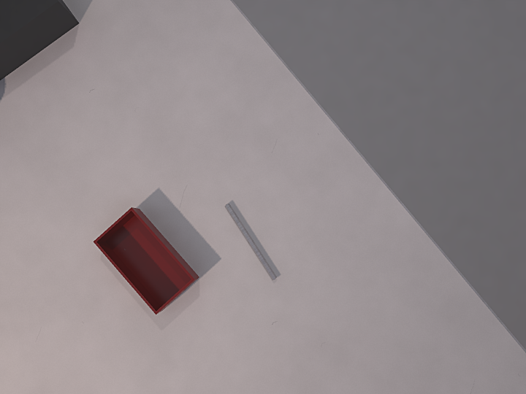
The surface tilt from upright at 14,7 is 59 degrees.
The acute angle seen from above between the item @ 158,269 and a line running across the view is 48 degrees.
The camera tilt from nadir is 5 degrees.
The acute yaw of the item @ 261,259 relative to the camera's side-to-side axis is 57 degrees.
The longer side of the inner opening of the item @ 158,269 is 7 cm.
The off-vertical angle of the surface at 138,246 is 90 degrees.
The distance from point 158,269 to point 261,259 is 8 cm.
